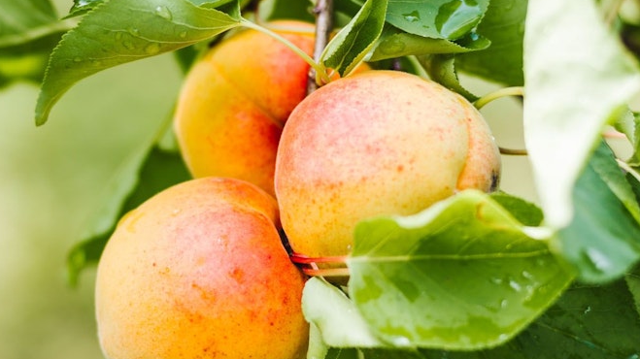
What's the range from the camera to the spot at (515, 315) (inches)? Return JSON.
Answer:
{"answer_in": 10.2}
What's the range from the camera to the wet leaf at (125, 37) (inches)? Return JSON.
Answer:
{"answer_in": 11.8}
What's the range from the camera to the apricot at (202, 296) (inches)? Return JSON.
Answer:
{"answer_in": 11.5}
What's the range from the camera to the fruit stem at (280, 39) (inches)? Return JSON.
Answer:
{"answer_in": 12.3}
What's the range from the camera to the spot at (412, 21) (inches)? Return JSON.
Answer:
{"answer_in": 11.9}
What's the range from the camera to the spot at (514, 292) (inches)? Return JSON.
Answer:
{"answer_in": 10.3}
